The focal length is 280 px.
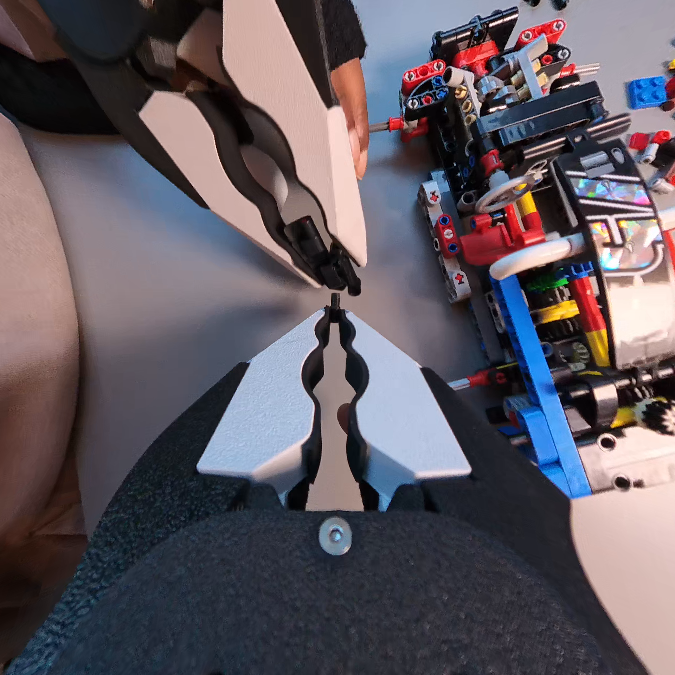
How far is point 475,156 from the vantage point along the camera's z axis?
5.27 inches

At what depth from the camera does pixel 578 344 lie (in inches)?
5.75

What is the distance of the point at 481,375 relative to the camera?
0.496 feet

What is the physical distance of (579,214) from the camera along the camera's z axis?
4.08 inches

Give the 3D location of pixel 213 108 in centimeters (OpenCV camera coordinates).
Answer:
(-5.0, -9.2, 11.4)

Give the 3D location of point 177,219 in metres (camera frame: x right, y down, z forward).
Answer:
(-0.109, -0.080, 0.192)

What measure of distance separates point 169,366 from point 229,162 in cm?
13.1

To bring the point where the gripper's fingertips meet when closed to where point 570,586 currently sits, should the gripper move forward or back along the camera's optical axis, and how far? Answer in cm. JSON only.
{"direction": "back", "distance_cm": 10.6}

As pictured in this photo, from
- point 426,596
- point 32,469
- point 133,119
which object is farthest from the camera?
point 32,469

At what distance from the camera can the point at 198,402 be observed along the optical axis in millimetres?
80

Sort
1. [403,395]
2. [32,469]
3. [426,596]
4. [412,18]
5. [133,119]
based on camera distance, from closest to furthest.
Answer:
[426,596]
[403,395]
[133,119]
[32,469]
[412,18]

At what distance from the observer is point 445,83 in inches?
5.72

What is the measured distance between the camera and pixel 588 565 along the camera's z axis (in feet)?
0.51

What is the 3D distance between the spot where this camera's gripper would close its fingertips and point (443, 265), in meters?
0.07

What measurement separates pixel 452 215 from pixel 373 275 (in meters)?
0.06

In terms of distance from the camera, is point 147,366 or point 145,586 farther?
point 147,366

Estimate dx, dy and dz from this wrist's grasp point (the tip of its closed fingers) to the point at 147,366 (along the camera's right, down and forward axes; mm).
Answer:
(-126, 34, 35)

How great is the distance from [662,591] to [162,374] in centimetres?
31.3

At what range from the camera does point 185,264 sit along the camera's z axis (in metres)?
0.19

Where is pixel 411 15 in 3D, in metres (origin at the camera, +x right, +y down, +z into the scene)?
(0.049, -0.211, 0.186)

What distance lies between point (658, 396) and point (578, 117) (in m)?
0.12

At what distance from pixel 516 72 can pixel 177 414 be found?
274 mm

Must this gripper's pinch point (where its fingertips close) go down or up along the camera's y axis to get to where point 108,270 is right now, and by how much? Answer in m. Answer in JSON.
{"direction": "up", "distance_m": 0.032}

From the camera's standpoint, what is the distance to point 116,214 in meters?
0.20

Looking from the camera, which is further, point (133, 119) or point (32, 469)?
point (32, 469)

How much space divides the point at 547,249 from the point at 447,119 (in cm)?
10.7

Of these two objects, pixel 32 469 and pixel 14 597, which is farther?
pixel 14 597
